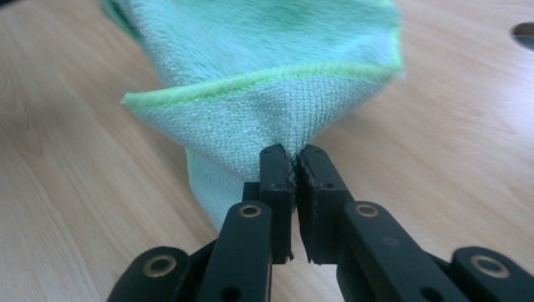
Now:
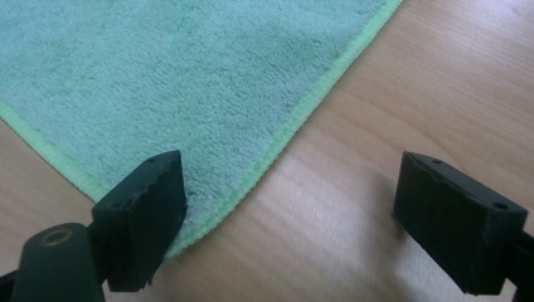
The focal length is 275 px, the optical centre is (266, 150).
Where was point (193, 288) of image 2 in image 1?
out of view
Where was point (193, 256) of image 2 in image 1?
out of view
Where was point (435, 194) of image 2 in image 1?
on the gripper
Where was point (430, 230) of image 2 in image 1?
on the gripper
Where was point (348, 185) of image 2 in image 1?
out of view
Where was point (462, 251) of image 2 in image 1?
on the gripper
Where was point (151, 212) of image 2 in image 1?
on the gripper
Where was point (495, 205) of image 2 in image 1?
on the gripper
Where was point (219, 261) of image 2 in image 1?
out of view
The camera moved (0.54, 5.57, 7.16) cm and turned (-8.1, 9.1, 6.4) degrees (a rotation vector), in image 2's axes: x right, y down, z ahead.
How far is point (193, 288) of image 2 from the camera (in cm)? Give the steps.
Match in image 1: out of view, so can't triangulate
Estimated depth ~ 9.3 cm
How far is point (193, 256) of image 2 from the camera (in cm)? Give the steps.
Match in image 1: out of view, so can't triangulate
Estimated depth ~ 9.7 cm
